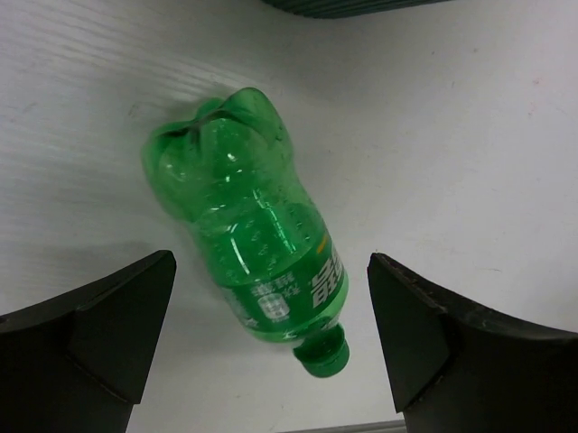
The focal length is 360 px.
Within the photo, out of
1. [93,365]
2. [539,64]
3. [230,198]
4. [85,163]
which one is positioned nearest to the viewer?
[93,365]

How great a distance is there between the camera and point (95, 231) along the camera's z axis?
0.170m

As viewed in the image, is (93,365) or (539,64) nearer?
(93,365)

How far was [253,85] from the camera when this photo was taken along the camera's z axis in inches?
6.86

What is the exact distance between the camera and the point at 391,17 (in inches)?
7.39

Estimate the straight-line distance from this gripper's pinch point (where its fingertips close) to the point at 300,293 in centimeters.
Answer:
2.0

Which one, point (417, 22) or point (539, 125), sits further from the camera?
point (539, 125)

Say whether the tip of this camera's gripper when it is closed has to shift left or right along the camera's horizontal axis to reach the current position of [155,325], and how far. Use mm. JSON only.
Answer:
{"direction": "left", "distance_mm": 42}

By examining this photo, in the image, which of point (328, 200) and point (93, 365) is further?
point (328, 200)

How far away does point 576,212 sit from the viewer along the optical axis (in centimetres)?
30.9

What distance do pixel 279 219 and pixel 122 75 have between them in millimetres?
93

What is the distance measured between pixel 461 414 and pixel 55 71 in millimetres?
180

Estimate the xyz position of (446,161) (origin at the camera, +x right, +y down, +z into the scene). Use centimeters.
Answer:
(11.0, -3.9, 23.5)

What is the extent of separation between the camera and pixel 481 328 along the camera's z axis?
0.068m

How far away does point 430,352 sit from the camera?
0.285ft

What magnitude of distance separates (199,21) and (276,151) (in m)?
0.074

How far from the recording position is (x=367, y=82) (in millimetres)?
195

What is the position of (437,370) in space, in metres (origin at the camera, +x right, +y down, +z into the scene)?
(0.037, 0.035, 0.083)

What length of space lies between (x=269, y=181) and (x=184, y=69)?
2.81 inches

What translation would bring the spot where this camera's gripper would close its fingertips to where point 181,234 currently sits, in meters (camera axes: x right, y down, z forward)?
(-0.047, -0.009, 0.037)

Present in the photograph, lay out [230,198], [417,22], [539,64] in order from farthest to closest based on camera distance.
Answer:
1. [539,64]
2. [417,22]
3. [230,198]

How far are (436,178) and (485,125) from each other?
0.160 ft

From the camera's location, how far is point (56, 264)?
0.554ft

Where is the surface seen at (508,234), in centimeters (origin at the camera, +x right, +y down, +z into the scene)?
(18.4, 1.2, 28.5)

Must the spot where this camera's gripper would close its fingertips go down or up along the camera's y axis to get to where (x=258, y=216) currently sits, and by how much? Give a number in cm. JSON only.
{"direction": "up", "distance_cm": 1.8}

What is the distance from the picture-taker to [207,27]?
158 millimetres
